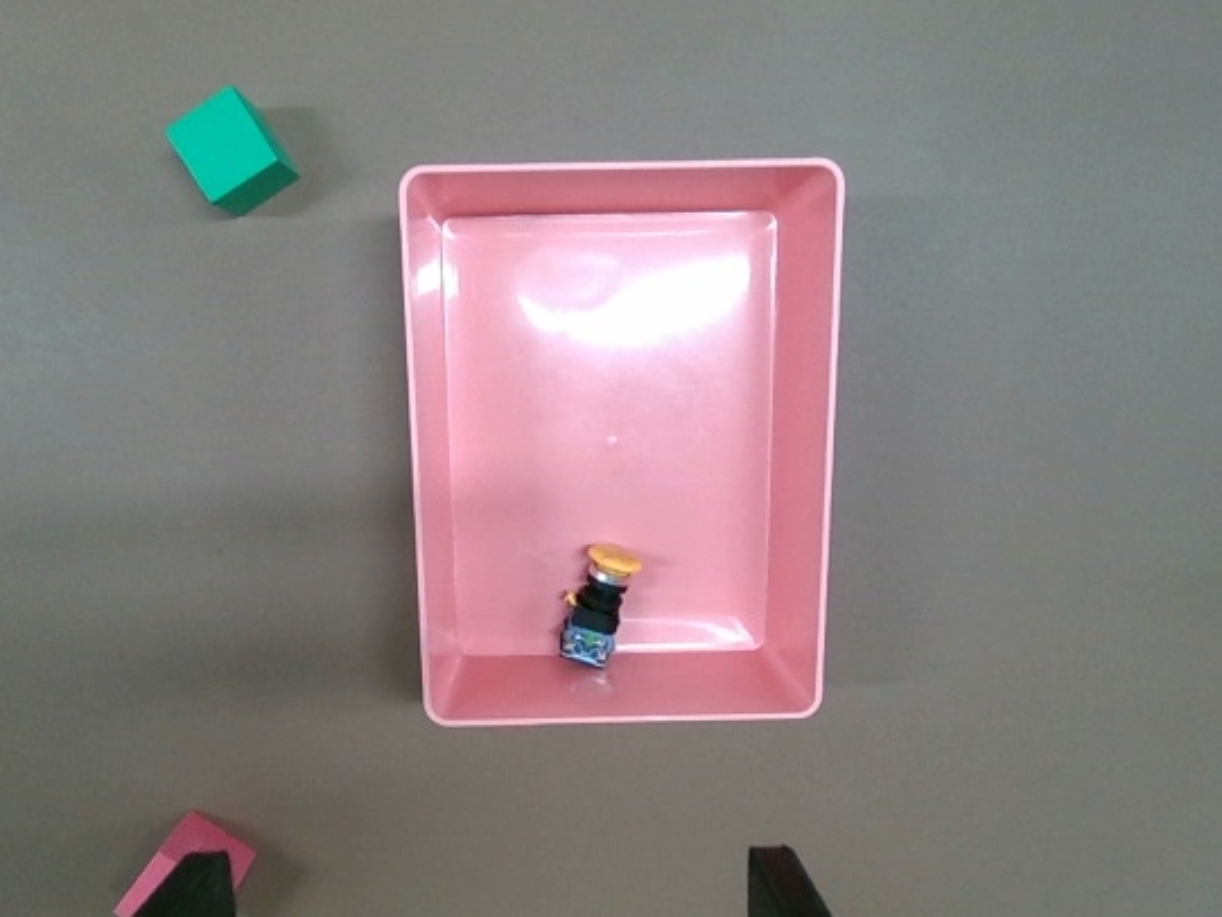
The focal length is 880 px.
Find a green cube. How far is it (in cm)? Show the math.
Pixel: (224, 143)
Endpoints: (196, 177), (269, 128)
Span in the image = √((269 − 196)² + (177 − 128)²) = 88 px
Physical span ≈ 5.2 cm
Distance from the camera = focal length × physical span ÷ span in the image = 880 × 5.2 ÷ 88 = 52.0 cm
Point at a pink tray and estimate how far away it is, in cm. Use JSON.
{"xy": [622, 324], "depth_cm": 57.9}
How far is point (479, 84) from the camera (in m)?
0.547
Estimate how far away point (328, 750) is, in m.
0.643
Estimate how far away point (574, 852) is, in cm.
66.0
